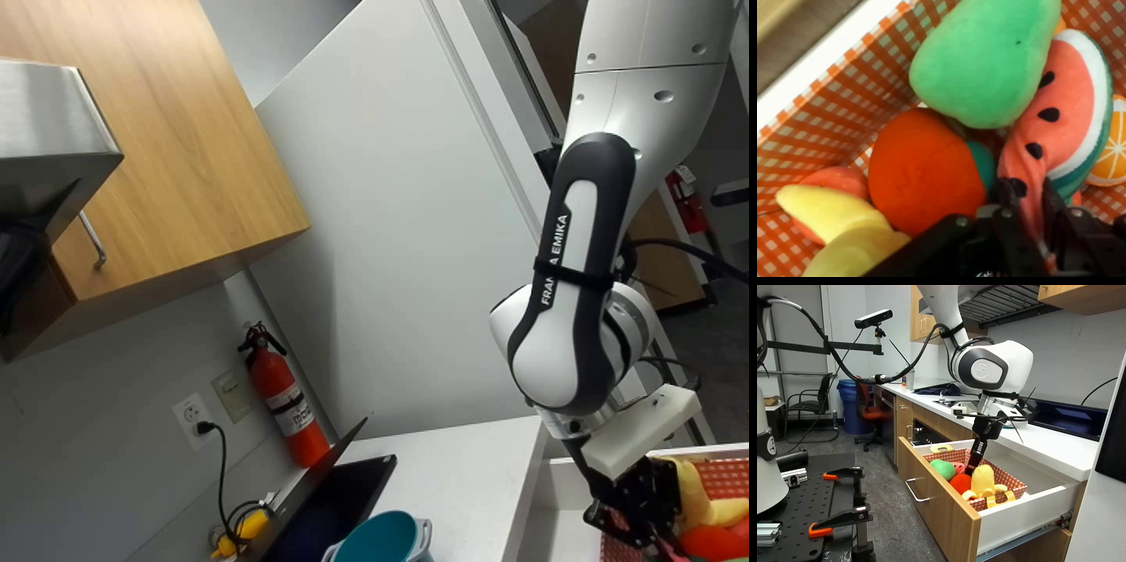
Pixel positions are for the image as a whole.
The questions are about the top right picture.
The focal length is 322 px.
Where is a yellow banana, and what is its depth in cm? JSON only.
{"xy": [842, 250], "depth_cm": 14.0}
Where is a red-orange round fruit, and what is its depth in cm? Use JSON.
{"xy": [923, 175], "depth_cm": 16.7}
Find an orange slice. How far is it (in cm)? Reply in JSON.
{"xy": [1120, 147], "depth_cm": 20.1}
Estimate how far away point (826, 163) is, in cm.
20.9
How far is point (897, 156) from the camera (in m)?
0.17
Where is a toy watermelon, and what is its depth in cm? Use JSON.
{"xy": [1066, 119], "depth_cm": 15.6}
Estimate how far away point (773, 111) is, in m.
0.15
